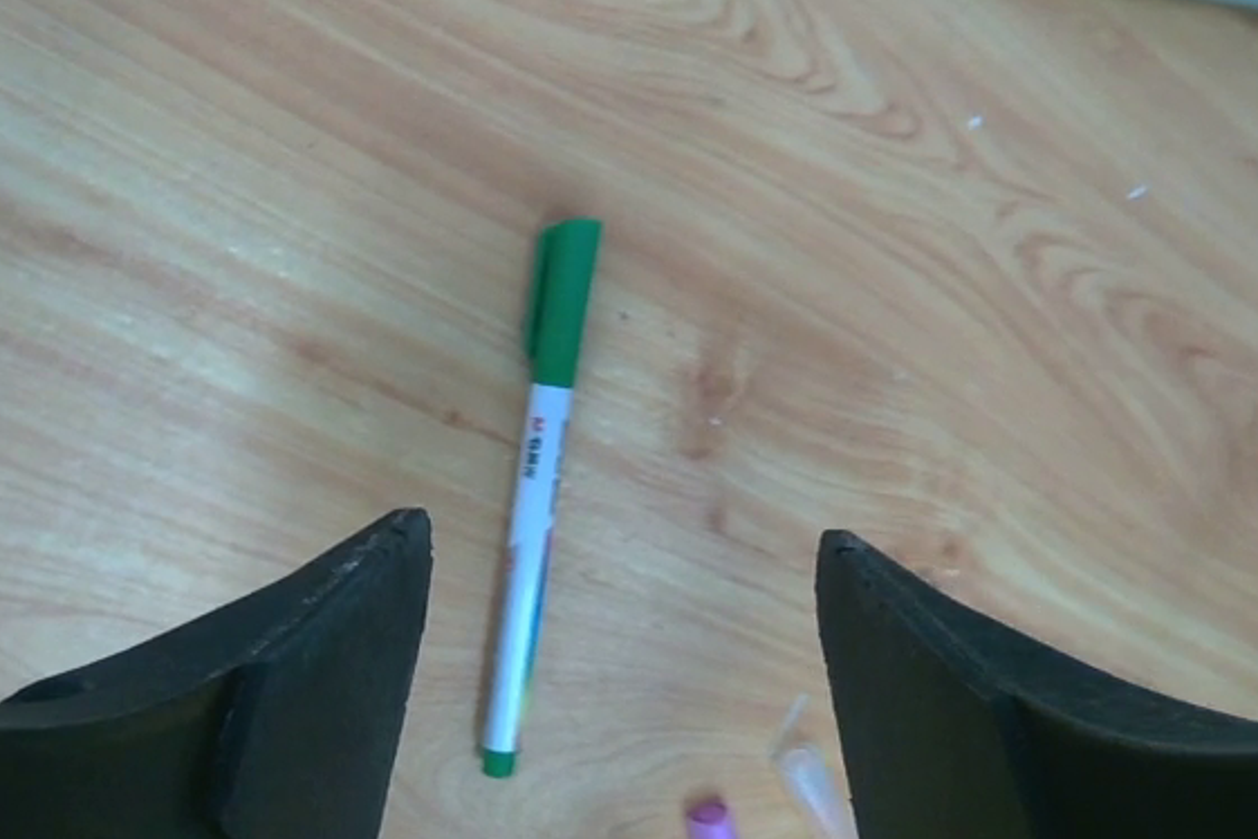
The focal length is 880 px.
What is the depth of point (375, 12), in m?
0.205
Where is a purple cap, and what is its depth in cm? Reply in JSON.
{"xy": [711, 828], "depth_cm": 23.9}
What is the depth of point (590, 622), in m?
0.234
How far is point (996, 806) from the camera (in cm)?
6.9
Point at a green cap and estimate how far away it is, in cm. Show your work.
Position in the image: (568, 247)
Edges: (543, 382), (572, 221)
Span in the image = sqrt((572 - 543)^2 + (382 - 221)^2) = 164 px
True span: about 4.0 cm
Distance = focal length * true span / span in the image = 880 * 4.0 / 164 = 21.5 cm
